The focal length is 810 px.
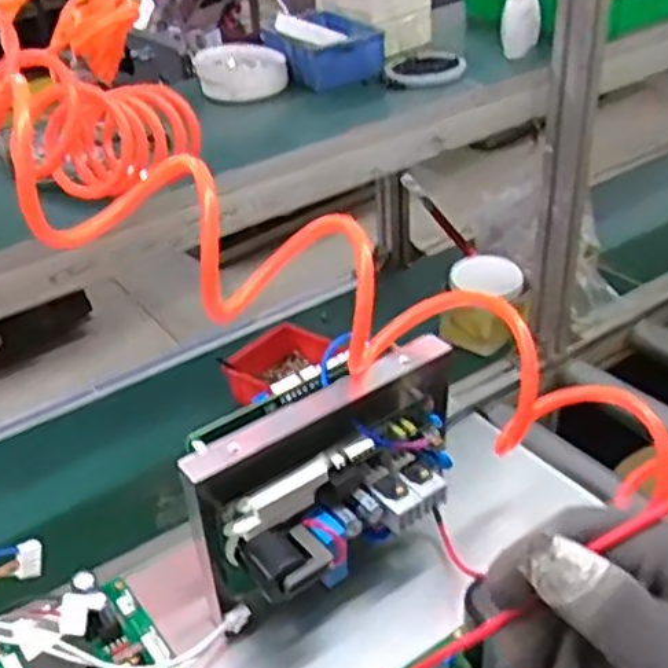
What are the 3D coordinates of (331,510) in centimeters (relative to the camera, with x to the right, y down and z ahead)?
(-0.1, 10.6, 48.4)

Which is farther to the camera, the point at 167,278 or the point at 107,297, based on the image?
the point at 107,297

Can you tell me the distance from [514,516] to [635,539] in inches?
11.69

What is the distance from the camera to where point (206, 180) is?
16.27 inches

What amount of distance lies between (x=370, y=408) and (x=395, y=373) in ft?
0.177

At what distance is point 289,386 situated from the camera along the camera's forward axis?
0.490 m

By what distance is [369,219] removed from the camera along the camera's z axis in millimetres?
1374

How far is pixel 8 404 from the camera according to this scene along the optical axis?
50.12 inches

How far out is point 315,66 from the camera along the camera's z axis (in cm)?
93.4

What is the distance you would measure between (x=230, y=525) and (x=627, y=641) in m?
0.237

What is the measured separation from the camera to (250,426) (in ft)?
1.490

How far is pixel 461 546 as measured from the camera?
581 mm

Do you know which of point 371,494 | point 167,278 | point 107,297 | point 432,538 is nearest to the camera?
point 371,494

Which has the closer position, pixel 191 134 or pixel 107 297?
pixel 191 134

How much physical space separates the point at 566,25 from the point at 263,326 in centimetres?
58.2

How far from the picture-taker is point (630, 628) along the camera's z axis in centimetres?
26.7

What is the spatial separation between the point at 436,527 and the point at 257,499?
0.532 feet

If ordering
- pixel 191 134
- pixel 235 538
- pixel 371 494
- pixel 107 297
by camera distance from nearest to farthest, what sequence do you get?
pixel 235 538 → pixel 371 494 → pixel 191 134 → pixel 107 297

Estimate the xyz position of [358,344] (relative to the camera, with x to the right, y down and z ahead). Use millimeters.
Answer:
(13, 6, 440)

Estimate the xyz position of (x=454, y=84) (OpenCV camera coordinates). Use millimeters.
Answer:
(131, -274, 914)

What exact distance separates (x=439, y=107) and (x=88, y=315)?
706 millimetres

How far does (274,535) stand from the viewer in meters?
0.465

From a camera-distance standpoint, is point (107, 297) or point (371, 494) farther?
point (107, 297)
